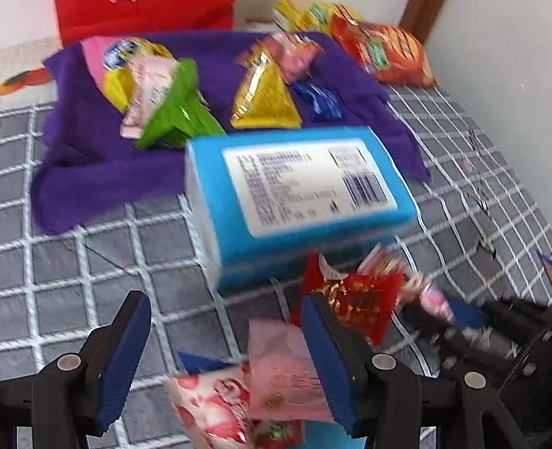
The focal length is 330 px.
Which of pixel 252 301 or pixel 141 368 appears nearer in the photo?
pixel 141 368

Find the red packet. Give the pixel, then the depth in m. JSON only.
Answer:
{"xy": [360, 298], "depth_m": 0.210}

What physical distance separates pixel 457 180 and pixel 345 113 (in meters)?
0.161

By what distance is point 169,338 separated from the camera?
0.625 feet

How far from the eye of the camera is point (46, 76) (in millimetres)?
287

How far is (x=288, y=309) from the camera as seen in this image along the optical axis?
0.222 m

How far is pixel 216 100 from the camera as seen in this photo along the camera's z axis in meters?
0.315

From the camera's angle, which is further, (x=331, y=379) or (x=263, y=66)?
(x=263, y=66)

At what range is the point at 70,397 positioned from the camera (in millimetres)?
57

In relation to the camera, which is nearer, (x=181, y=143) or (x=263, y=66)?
(x=181, y=143)

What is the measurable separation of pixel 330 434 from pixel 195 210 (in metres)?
0.178

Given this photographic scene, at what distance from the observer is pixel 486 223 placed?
0.334 meters

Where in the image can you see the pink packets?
[274,372]

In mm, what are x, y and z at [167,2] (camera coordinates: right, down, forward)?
(-116, -258, 302)

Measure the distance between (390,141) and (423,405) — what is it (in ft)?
0.909

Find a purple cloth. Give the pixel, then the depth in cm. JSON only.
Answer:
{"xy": [82, 164], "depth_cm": 20.3}

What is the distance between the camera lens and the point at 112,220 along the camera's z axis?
22.0 cm

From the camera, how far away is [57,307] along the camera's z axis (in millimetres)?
175

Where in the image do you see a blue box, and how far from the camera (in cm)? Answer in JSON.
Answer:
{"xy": [296, 196], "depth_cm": 20.3}

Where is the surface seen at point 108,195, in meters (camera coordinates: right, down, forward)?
(-0.119, -0.021, 0.213)

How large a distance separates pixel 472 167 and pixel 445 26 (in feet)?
1.349
